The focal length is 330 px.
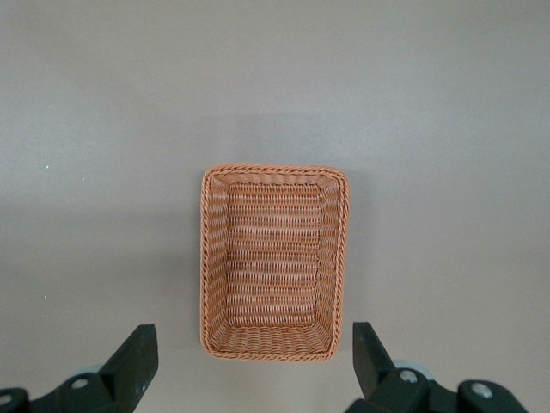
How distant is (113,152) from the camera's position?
60.5 cm

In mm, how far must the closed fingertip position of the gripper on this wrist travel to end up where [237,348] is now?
488

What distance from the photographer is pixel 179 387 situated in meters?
0.655

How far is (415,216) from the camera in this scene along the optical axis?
0.606 meters

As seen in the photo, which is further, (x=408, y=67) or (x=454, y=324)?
(x=454, y=324)

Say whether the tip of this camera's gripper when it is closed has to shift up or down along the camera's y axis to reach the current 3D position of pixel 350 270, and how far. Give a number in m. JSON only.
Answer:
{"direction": "down", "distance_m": 0.057}

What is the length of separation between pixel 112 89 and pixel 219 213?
0.295 meters

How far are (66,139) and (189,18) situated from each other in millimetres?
312

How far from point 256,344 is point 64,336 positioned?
0.381m

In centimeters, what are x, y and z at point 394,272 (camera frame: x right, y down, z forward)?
(22.0, 12.0, 62.0)

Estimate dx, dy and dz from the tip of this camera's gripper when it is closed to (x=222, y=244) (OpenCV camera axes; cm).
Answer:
(-9.0, 0.8, 44.5)

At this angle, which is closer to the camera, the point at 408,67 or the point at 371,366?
the point at 371,366

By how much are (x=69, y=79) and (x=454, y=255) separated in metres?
0.771

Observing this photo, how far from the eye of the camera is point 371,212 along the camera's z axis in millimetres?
608

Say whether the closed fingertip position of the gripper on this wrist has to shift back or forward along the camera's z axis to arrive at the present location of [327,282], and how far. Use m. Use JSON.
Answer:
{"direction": "forward", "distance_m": 0.436}

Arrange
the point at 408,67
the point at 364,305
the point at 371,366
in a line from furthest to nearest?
1. the point at 364,305
2. the point at 408,67
3. the point at 371,366

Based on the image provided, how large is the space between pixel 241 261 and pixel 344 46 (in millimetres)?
425

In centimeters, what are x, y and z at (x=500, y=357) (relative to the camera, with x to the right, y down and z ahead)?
(43.0, 28.8, 63.4)

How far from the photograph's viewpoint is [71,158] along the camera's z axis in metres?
0.608

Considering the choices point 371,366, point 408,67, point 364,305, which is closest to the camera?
point 371,366

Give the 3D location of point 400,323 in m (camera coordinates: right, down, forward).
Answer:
(0.236, 0.221, 0.631)

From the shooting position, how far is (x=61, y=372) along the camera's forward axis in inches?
25.69

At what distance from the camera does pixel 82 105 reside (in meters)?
0.595

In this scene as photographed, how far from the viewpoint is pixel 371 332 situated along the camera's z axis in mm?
134

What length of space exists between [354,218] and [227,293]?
278 mm

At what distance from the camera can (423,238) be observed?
61.1 cm

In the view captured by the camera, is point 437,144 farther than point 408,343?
No
